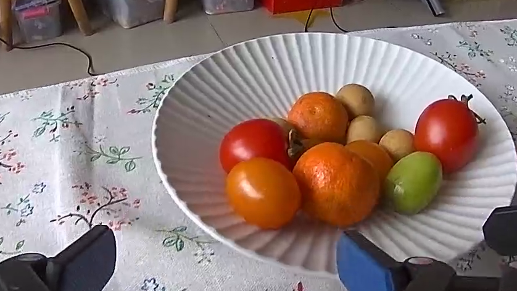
Looking through the camera, the white ribbed plate is about 12.4 inches away.
The real width of the orange tomato at (262,188) is roughly 1.4 inches.
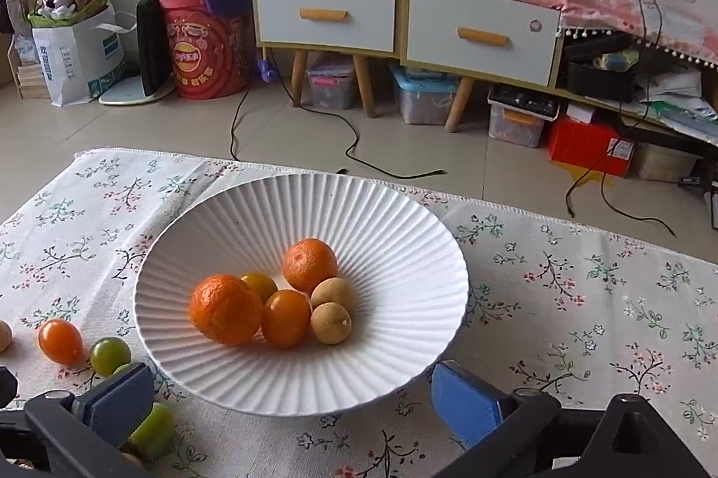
Looking through the camera, the white ribbed bowl is about 12.1 inches away.
The real width of the white ribbed bowl is roughly 8.1 inches.
